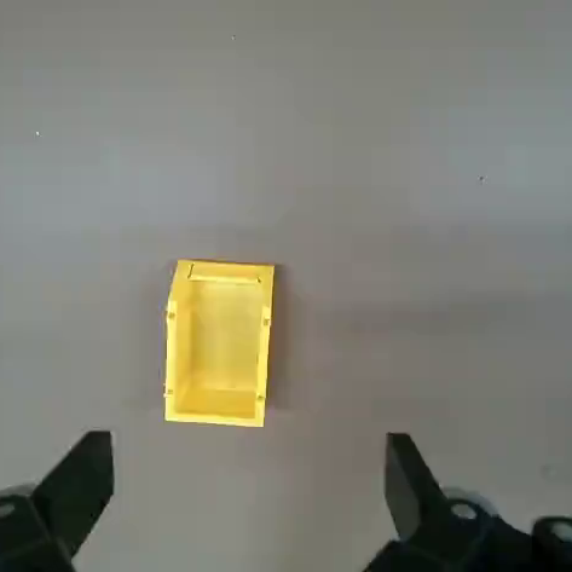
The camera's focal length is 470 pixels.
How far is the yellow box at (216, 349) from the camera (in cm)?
55.2
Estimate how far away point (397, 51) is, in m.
0.54
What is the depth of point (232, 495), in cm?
63.3
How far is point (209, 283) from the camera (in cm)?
58.2
